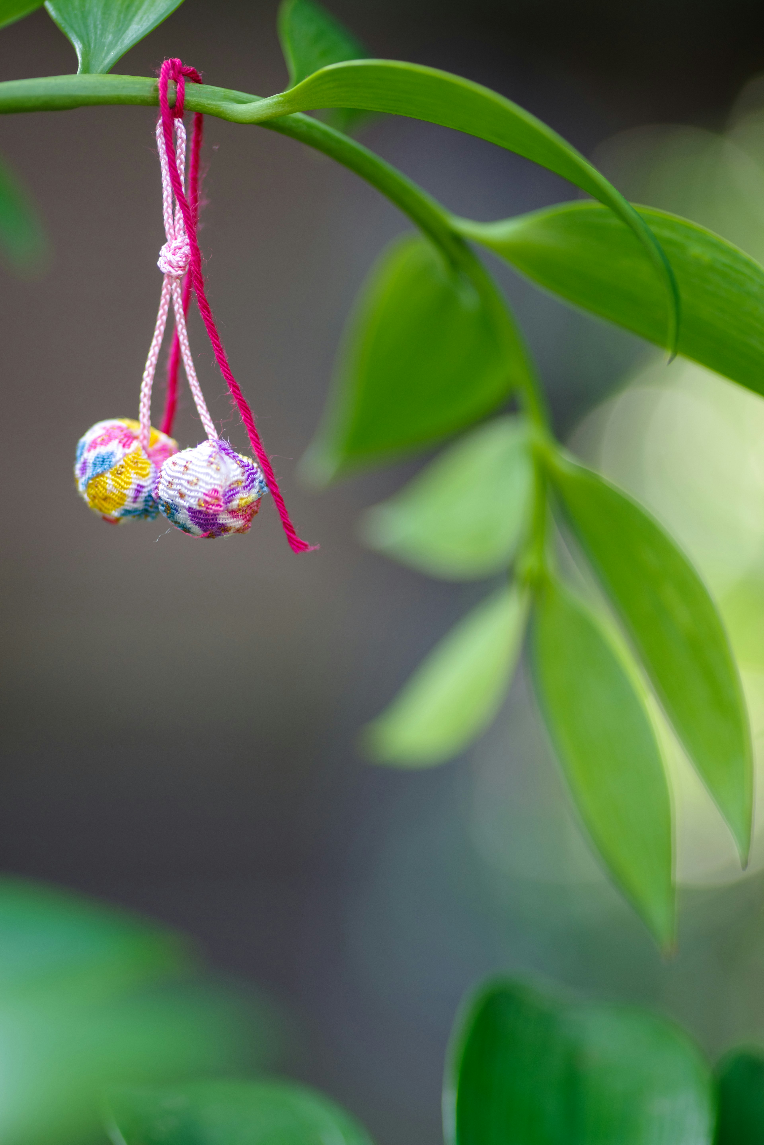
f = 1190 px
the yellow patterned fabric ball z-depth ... 17.3 centimeters
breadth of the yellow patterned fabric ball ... 1.6 centimeters
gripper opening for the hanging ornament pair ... 2.3 centimeters
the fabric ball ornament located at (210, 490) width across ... 1.6 centimeters
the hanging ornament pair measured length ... 6.7 centimeters
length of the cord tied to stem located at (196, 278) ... 6.8 centimeters
